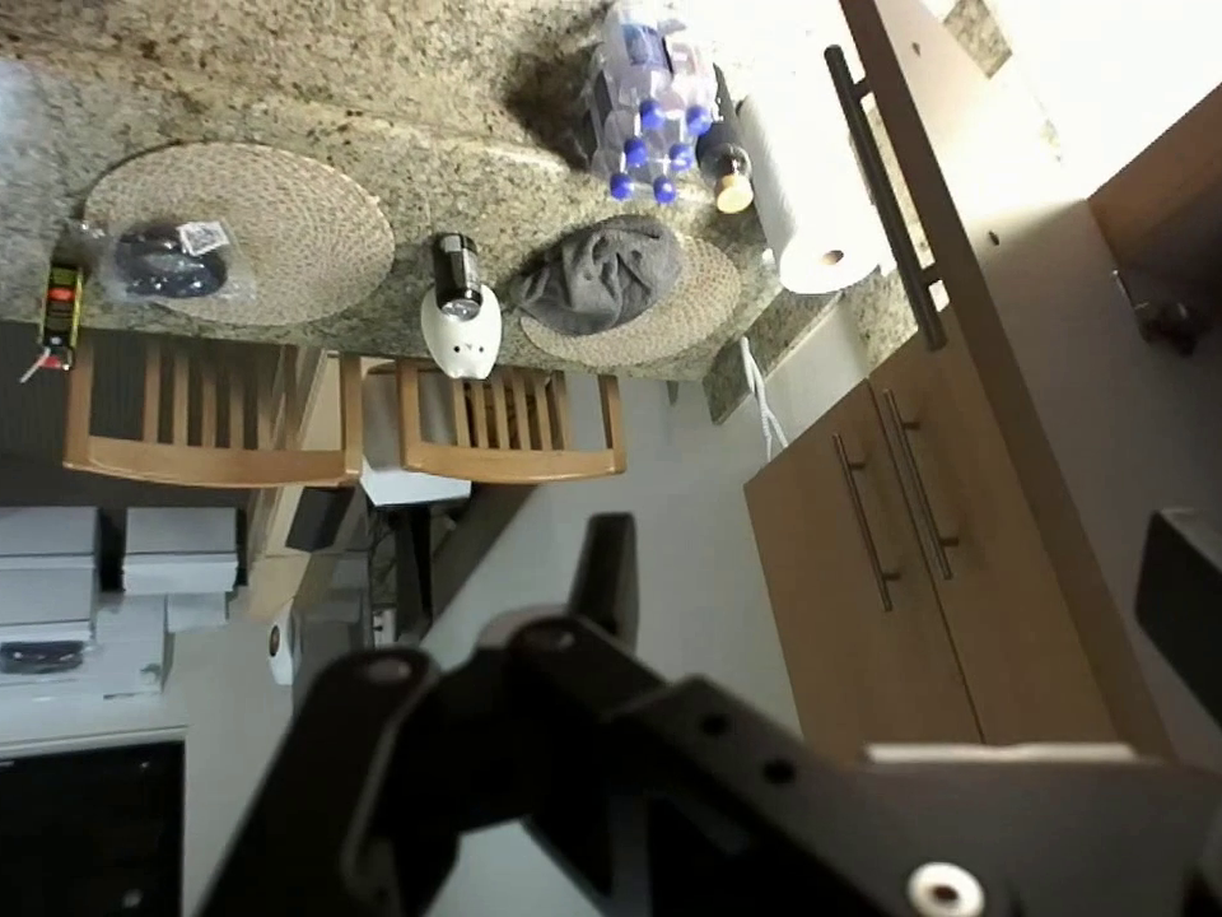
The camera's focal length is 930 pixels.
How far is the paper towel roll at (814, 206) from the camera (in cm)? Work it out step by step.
Physical span ≈ 29.9 cm
Endpoints: (776, 93), (842, 288)
Span in the image = √((842 − 776)² + (288 − 93)²) = 206 px
Distance from the camera = focal length × physical span ÷ span in the image = 930 × 29.9 ÷ 206 = 135.0 cm
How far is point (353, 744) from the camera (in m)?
0.095
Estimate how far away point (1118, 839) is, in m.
0.085
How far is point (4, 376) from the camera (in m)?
2.868
